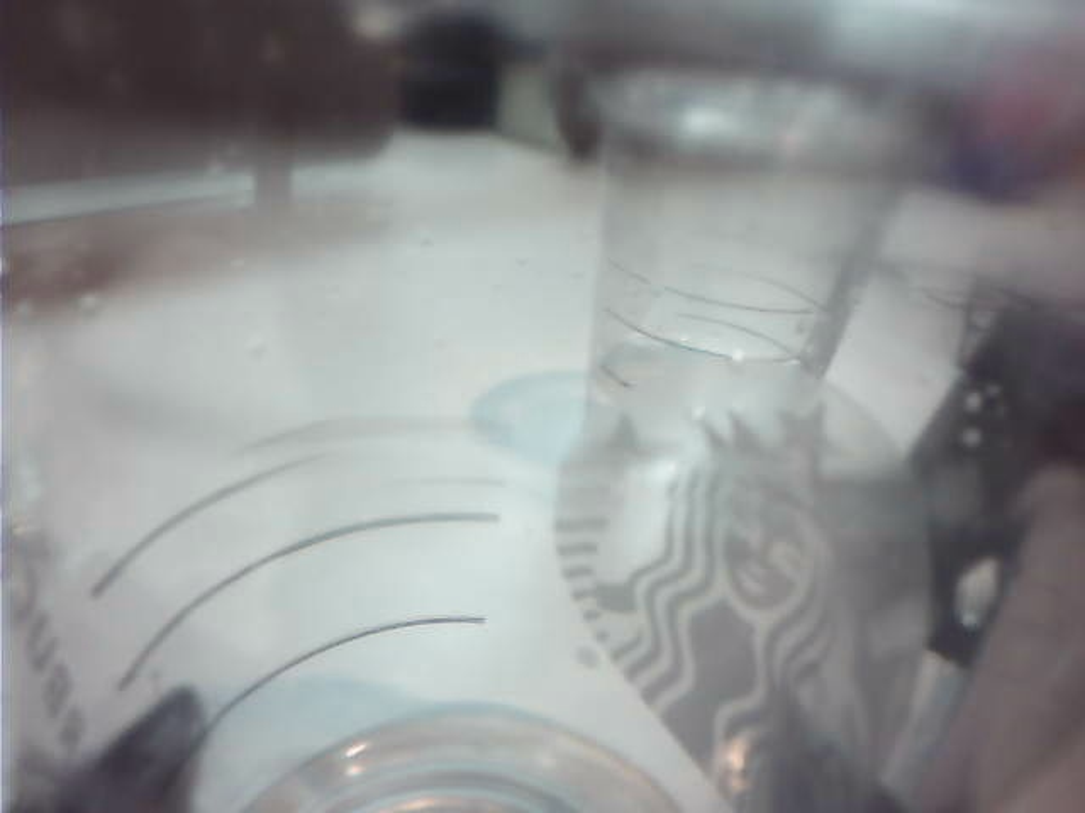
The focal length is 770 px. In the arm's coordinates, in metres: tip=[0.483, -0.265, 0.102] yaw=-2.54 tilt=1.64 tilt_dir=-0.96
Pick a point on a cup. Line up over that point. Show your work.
Cup: pixel (339, 559)
Going straight down, the gripper lands: below the picture
Error right in the picture ≈ -0.048 m
Error up in the picture ≈ 0.105 m
Picture right, in the arm's axes = (cos(yaw), sin(yaw)) = (cos(-2.54), sin(-2.54)) = (-0.824, -0.566)
Picture up, in the arm's axes = (-sin(yaw), cos(yaw)) = (0.566, -0.824)
Move = error right * picture right + error up * picture up = -0.048 * (-0.824, -0.566) + 0.105 * (0.566, -0.824) = (0.099, -0.059) m
Target = tip + move = (0.483, -0.265) + (0.099, -0.059) = (0.582, -0.324) m
Distance to move = sqrt(0.099^2 + (-0.059)^2) = 0.115 m
Lined up before moving (within 0.02 m)? 0.115 >= 0.02, so no
